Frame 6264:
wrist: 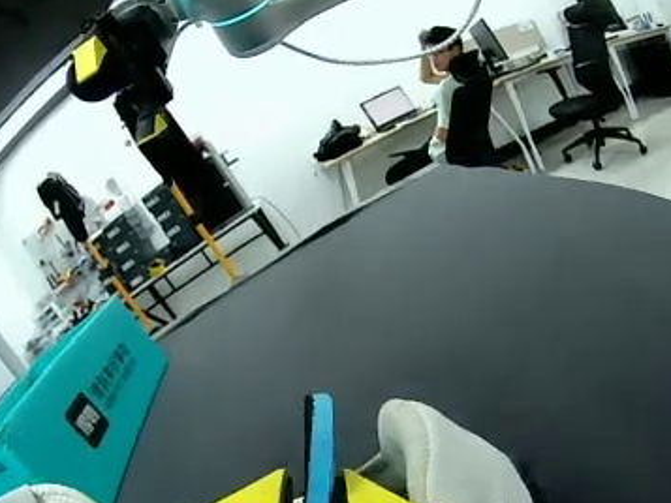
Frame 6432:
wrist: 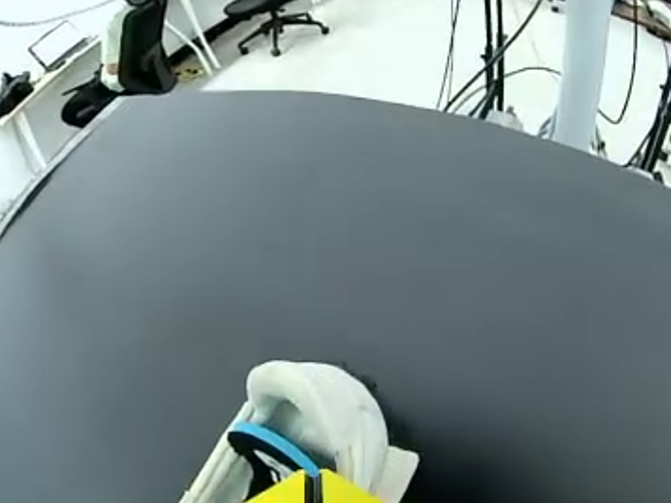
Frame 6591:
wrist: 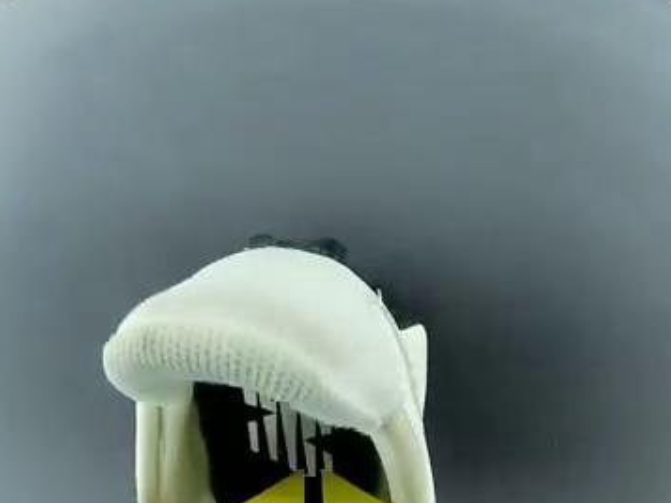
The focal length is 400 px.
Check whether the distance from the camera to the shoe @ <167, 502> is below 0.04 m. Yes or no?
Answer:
no
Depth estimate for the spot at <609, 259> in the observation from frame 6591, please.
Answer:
approximately 0.168 m
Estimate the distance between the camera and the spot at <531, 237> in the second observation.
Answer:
approximately 0.302 m
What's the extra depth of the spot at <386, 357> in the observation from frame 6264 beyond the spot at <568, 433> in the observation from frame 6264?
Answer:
approximately 0.163 m
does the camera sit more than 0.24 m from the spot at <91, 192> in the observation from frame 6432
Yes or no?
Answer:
yes
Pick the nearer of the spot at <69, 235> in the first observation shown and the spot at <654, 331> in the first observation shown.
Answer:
the spot at <654, 331> in the first observation shown
